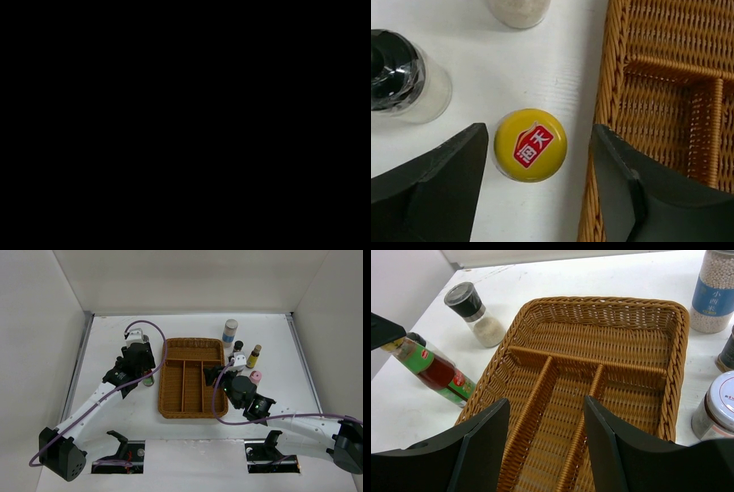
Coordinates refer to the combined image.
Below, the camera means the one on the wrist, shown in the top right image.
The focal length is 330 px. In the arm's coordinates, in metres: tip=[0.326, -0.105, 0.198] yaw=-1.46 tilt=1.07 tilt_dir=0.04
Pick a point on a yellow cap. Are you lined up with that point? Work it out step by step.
Yellow cap: pixel (530, 144)
Where the gripper would land, going straight down: (537, 131)
Gap right in the picture ~ -0.004 m
Gap up in the picture ~ -0.006 m
Picture right, in the arm's axes = (cos(yaw), sin(yaw)) = (cos(-1.46), sin(-1.46)) = (0.111, -0.994)
Picture up, in the arm's axes = (-sin(yaw), cos(yaw)) = (0.994, 0.111)
Move = gap right * picture right + gap up * picture up = -0.004 * (0.111, -0.994) + (-0.006) * (0.994, 0.111) = (-0.006, 0.003) m
Target = tip + move = (0.326, -0.105) + (-0.006, 0.003) = (0.320, -0.102) m
Distance to move = sqrt((-0.006)**2 + 0.003**2) = 0.007 m
Lined up (within 0.02 m)? 0.007 < 0.02, so yes
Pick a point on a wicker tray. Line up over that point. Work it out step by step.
Wicker tray: pixel (708, 56)
Where the gripper would land, going straight down: (537, 131)
Gap right in the picture ~ 0.200 m
Gap up in the picture ~ 0.095 m
Picture right, in the arm's axes = (cos(yaw), sin(yaw)) = (cos(-1.46), sin(-1.46)) = (0.111, -0.994)
Picture up, in the arm's axes = (-sin(yaw), cos(yaw)) = (0.994, 0.111)
Move = gap right * picture right + gap up * picture up = 0.200 * (0.111, -0.994) + 0.095 * (0.994, 0.111) = (0.117, -0.188) m
Target = tip + move = (0.326, -0.105) + (0.117, -0.188) = (0.443, -0.293) m
Distance to move = sqrt(0.117**2 + (-0.188)**2) = 0.221 m
Lined up already (within 0.02 m)? 0.221 >= 0.02, so no
